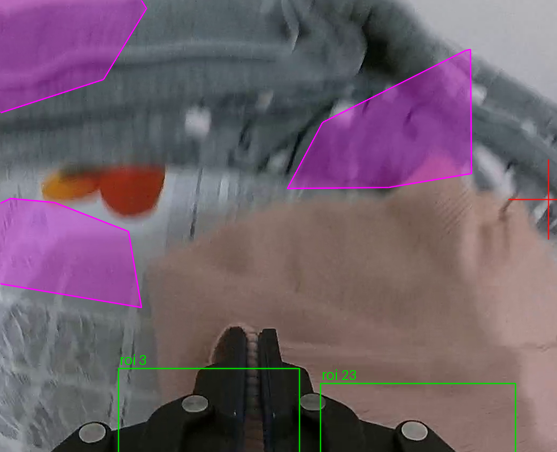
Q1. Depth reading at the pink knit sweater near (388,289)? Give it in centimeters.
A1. 17.6 centimeters.

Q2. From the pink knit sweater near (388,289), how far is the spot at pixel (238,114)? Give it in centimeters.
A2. 16.3 centimeters.

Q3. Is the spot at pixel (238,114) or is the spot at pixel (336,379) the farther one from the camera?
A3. The spot at pixel (238,114).

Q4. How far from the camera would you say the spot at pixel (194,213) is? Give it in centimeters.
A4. 18.4 centimeters.

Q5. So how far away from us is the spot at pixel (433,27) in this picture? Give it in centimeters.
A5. 50.9 centimeters.

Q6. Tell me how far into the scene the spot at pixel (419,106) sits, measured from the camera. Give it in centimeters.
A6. 26.0 centimeters.

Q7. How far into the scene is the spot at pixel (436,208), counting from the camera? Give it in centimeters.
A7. 20.0 centimeters.

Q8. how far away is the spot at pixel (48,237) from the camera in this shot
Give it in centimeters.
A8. 15.7 centimeters.

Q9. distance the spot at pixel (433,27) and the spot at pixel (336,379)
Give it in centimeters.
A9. 65.9 centimeters.

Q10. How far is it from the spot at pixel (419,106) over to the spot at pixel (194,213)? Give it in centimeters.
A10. 21.4 centimeters.

